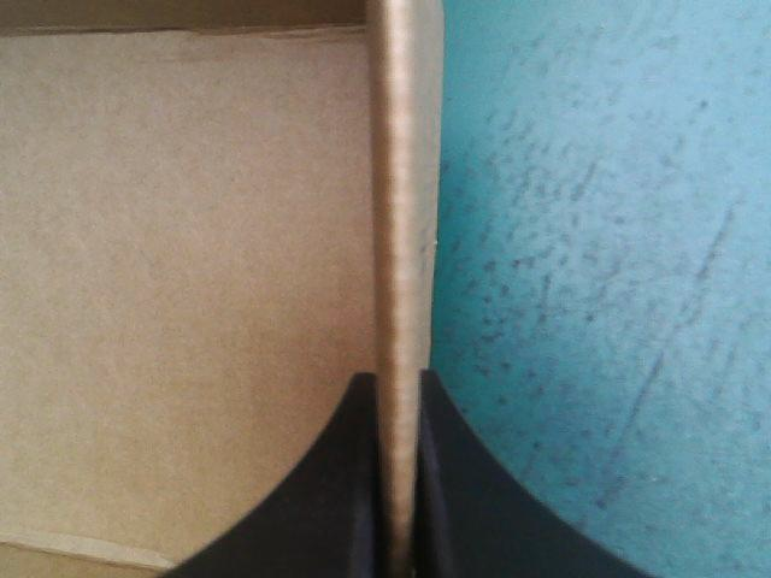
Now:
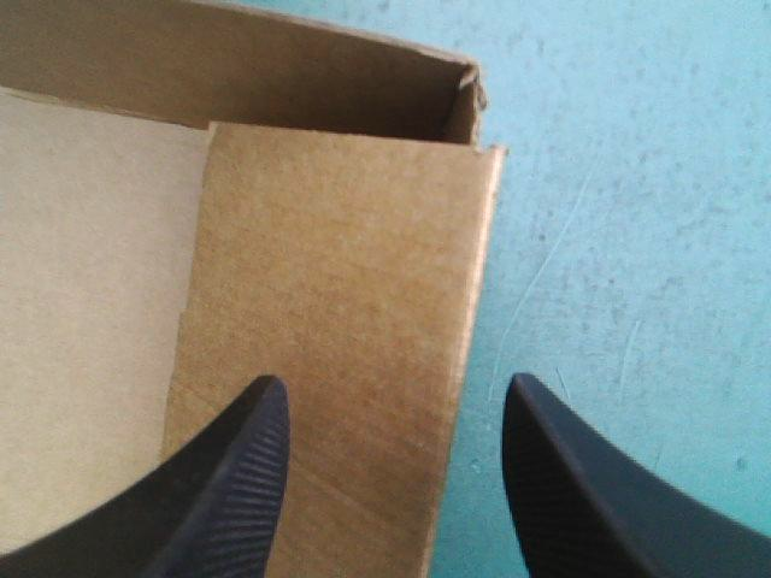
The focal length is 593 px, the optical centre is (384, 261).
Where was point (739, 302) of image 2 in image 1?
out of view
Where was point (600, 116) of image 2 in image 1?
out of view
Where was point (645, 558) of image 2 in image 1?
on the gripper
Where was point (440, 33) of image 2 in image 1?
out of view
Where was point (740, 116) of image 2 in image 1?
out of view
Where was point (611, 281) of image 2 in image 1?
out of view
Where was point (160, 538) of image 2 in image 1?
on the gripper
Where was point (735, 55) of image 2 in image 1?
out of view
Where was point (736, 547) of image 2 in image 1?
on the gripper
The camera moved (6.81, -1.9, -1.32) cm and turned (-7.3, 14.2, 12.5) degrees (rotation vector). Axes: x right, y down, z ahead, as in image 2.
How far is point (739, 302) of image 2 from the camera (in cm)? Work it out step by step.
Same point in image 1: out of view, so can't triangulate
Estimated depth ≈ 23.2 cm
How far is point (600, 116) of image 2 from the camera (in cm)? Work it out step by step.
Same point in image 1: out of view, so can't triangulate
Estimated depth ≈ 22.8 cm
